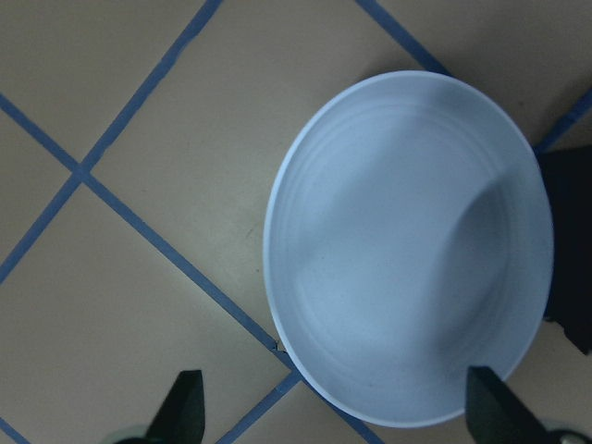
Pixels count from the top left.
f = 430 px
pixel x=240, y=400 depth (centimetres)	36.0
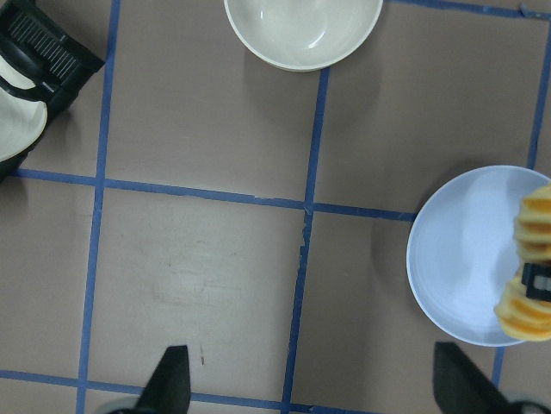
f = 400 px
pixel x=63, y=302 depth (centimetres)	48.0
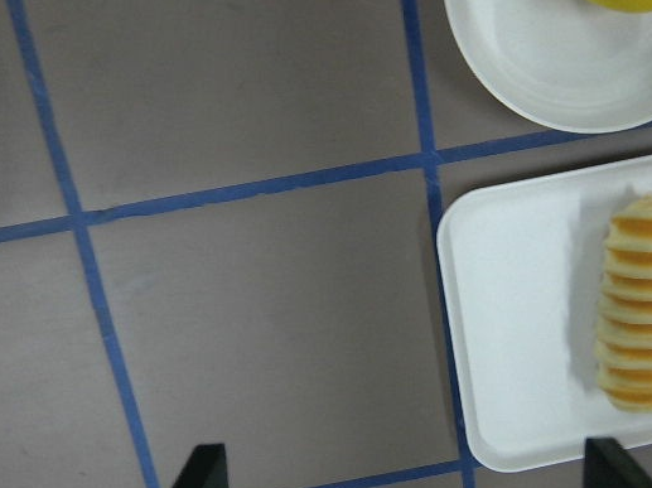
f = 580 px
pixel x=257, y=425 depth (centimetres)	44.3
